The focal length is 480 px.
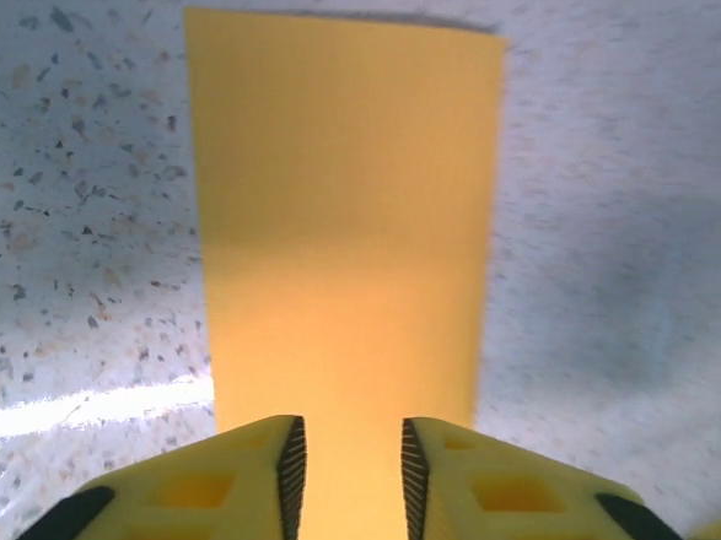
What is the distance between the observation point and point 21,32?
96 millimetres

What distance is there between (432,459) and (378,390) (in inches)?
3.77

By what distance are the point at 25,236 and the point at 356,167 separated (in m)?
0.086

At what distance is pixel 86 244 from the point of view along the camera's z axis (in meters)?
0.111

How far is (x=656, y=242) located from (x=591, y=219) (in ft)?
0.169

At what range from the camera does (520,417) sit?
0.207m

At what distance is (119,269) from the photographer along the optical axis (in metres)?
0.116

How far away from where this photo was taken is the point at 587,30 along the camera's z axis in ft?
0.563

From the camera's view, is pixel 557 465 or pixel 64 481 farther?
pixel 64 481

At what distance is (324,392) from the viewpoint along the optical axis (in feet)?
0.509

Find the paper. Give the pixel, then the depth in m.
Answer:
(345,228), 0.144 m

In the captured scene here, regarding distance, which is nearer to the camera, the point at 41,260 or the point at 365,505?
the point at 41,260

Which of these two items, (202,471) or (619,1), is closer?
(202,471)

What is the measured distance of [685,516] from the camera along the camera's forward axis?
0.316 meters

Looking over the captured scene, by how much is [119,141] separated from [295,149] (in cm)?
4.4

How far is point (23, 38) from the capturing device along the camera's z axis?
0.096 m

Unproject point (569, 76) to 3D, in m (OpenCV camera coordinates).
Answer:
(0.076, -0.070, 0.173)

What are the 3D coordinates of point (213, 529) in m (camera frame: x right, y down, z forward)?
(-0.017, 0.030, 0.055)
